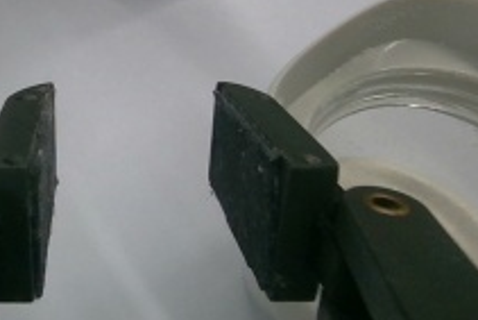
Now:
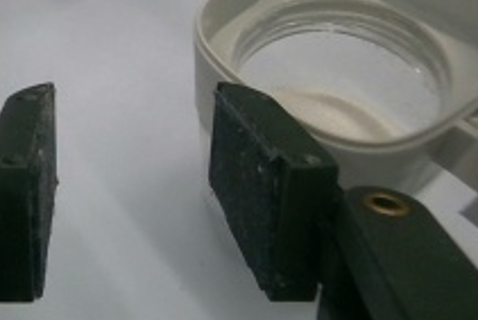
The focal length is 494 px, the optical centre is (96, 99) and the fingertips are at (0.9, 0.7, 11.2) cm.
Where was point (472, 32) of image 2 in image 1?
out of view
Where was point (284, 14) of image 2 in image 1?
[367, 86]
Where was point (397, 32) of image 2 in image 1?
out of view
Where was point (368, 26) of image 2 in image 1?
[475, 107]
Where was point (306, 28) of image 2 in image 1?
[393, 102]
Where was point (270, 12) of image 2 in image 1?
[353, 84]
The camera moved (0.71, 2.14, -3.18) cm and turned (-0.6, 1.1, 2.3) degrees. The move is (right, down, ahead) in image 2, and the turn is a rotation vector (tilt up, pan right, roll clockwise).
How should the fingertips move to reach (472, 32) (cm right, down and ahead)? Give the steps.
Match in image 1: out of view, so can't triangulate
Depth: about 13.7 cm
Right of the camera = (x - centre x) * depth / focal length = (472 - 96) * 13.7 / 494 = 10.4 cm
Down from the camera = (y - centre y) * depth / focal length = (32 - 99) * 13.7 / 494 = -1.9 cm
From the fingertips = (right, down, depth) - fingertips = (10.4, -1.9, 13.7) - (0.9, 0.7, 11.2) = (9.5, -2.6, 2.5) cm
Between the fingers? no
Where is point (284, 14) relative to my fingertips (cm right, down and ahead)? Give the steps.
Match in image 1: (367, 86)
Lens distortion: small
Corrected for the turn = (367, 86) rotated by (0.6, -1.1, -2.3) degrees = (354, 70)
Parallax in x = 354 - 284 = 70 px
Pixels from centre = 354 - 96 = 258 px
Depth = (focal length * move right - pixels from centre * move ahead) / parallax = (494 * 0.71 - 258 * (-3.18)) / 70 = (350.74 - (-820.44)) / 70 = 1171.18 / 70 = 16.7 cm
Right of the camera = (x - centre x) * depth / focal length = (284 - 96) * 16.7 / 494 = 6.4 cm
Down from the camera = (y - centre y) * depth / focal length = (14 - 99) * 16.7 / 494 = -2.9 cm
From the fingertips = (right, down, depth) - fingertips = (6.4, -2.9, 16.7) - (0.9, 0.7, 11.2) = (5.5, -3.6, 5.5) cm
Between the fingers? no
